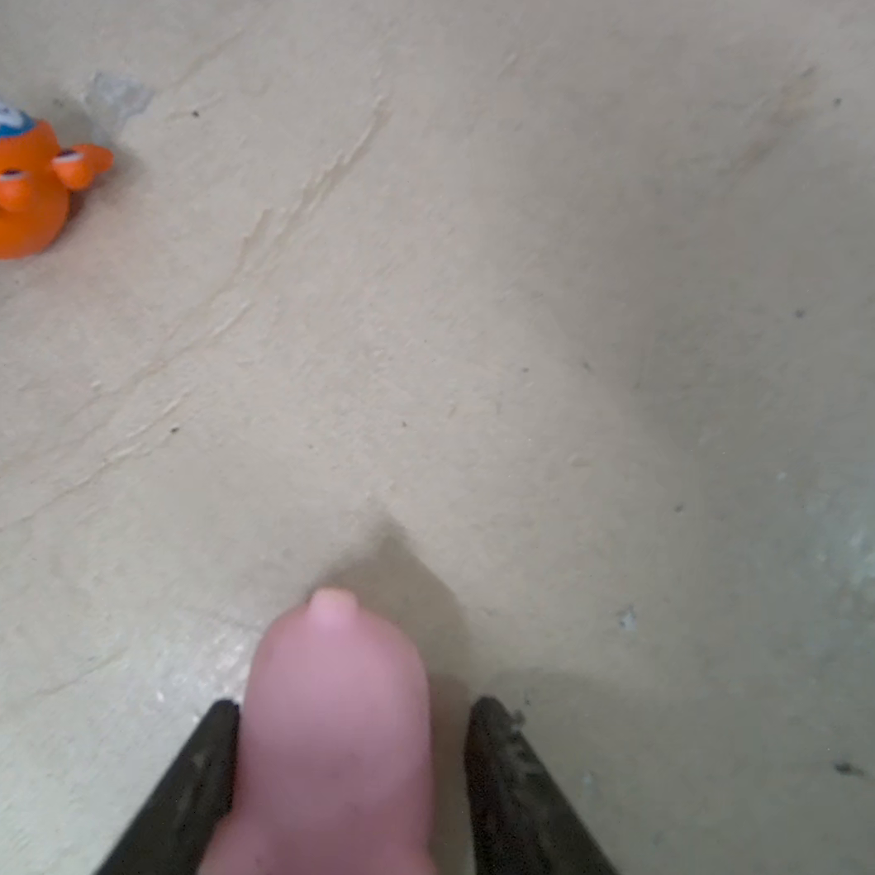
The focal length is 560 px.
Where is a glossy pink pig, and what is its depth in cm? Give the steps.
Pixel: (323, 836)
Edges: (238, 736), (432, 786)
Apparent span = sqrt((432 - 238)^2 + (786 - 736)^2) = 200 px
Actual span: about 3.0 cm
Depth = focal length * actual span / apparent span = 560 * 3.0 / 200 = 8.4 cm
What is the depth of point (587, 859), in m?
0.063
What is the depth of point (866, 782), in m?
0.090
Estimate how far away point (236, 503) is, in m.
0.111
